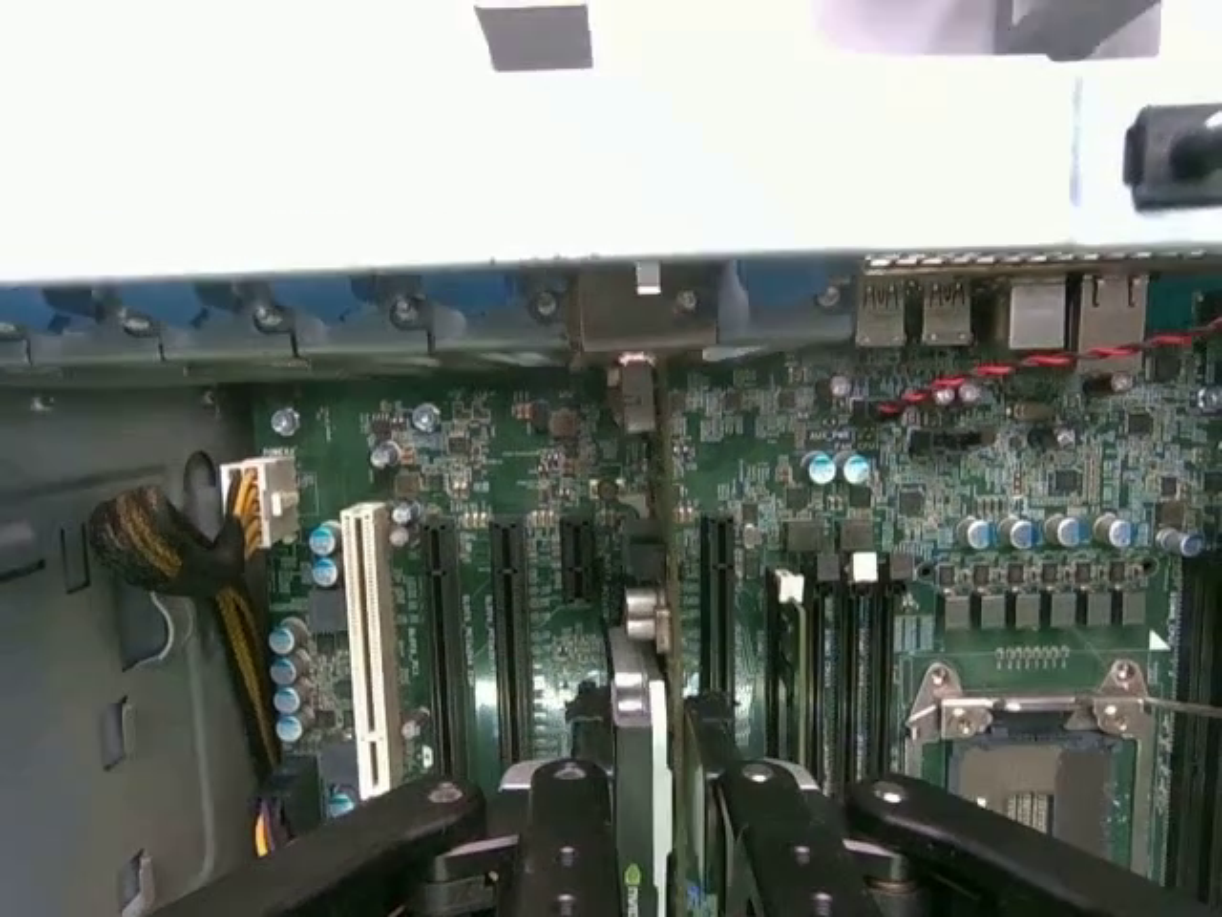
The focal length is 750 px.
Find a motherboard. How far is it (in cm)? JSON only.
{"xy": [923, 581], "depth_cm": 22.5}
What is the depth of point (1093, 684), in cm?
22.7
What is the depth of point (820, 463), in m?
0.21
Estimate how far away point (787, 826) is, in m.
0.09
